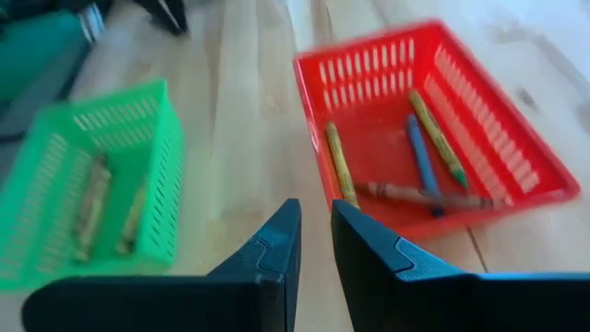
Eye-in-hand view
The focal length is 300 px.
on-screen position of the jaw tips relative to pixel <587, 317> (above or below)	above
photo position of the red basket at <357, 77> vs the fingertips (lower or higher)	higher
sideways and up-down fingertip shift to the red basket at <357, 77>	right 1.6 inches / up 1.5 inches
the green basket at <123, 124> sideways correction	left 6.3 inches
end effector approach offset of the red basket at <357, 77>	6.1 inches
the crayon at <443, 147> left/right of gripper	right
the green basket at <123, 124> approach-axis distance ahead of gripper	6.5 inches
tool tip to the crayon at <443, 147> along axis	4.3 inches
